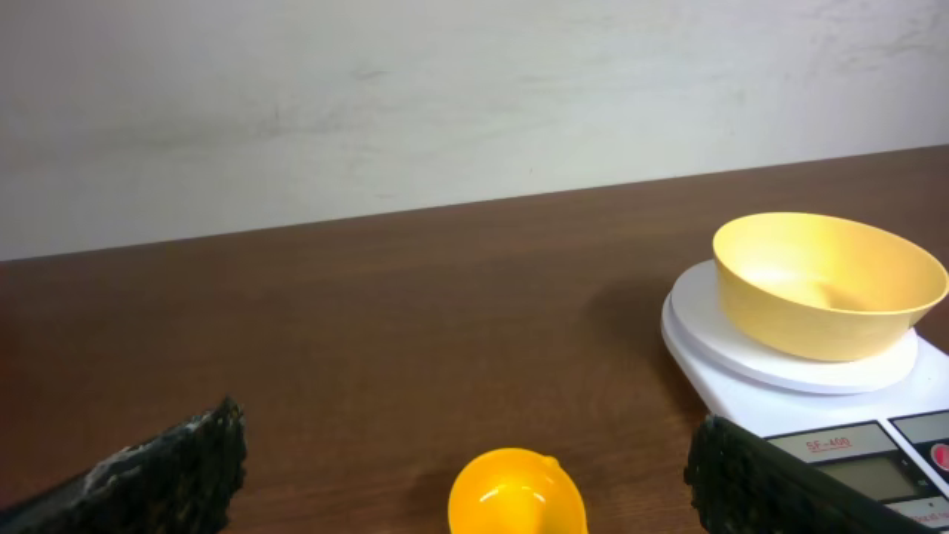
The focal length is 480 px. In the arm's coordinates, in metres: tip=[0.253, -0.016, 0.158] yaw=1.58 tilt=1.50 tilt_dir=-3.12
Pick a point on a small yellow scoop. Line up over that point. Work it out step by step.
Small yellow scoop: at (515, 496)
Where the gripper would land: below the picture
Offset right in the picture ≈ 0.006 m
Offset up in the picture ≈ 0.087 m
Picture right, in the arm's axes = (cos(yaw), sin(yaw)) = (cos(1.58), sin(1.58)) = (-0.009, 1.000)
Picture up, in the arm's axes = (-sin(yaw), cos(yaw)) = (-1.000, -0.009)
Move = offset right × picture right + offset up × picture up = 0.006 × (-0.009, 1.000) + 0.087 × (-1.000, -0.009) = (-0.087, 0.005) m
Target = tip + move = (0.253, -0.016) + (-0.087, 0.005) = (0.166, -0.011) m
Length of the move = √((-0.087)² + 0.005²) = 0.087 m
Lined up before the move (within 0.02 m)? 0.087 ≥ 0.02, so no
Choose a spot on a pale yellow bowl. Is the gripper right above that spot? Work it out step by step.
Pale yellow bowl: at (828, 284)
Where the gripper would land: below the picture
Offset right in the picture ≈ 0.234 m
Offset up in the picture ≈ 0.218 m
Picture right, in the arm's axes = (cos(yaw), sin(yaw)) = (cos(1.58), sin(1.58)) = (-0.009, 1.000)
Picture up, in the arm's axes = (-sin(yaw), cos(yaw)) = (-1.000, -0.009)
Move = offset right × picture right + offset up × picture up = 0.234 × (-0.009, 1.000) + 0.218 × (-1.000, -0.009) = (-0.220, 0.232) m
Target = tip + move = (0.253, -0.016) + (-0.220, 0.232) = (0.033, 0.216) m
Length of the move = √((-0.220)² + 0.232²) = 0.320 m
Lined up (within 0.02 m)? 0.320 ≥ 0.02, so no
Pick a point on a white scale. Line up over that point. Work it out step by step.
White scale: at (854, 414)
Where the gripper would land: below the picture
Offset right in the picture ≈ 0.196 m
Offset up in the picture ≈ 0.123 m
Picture right, in the arm's axes = (cos(yaw), sin(yaw)) = (cos(1.58), sin(1.58)) = (-0.009, 1.000)
Picture up, in the arm's axes = (-sin(yaw), cos(yaw)) = (-1.000, -0.009)
Move = offset right × picture right + offset up × picture up = 0.196 × (-0.009, 1.000) + 0.123 × (-1.000, -0.009) = (-0.125, 0.195) m
Target = tip + move = (0.253, -0.016) + (-0.125, 0.195) = (0.128, 0.179) m
Length of the move = √((-0.125)² + 0.195²) = 0.232 m
Lined up before the move (within 0.02 m)? 0.232 ≥ 0.02, so no
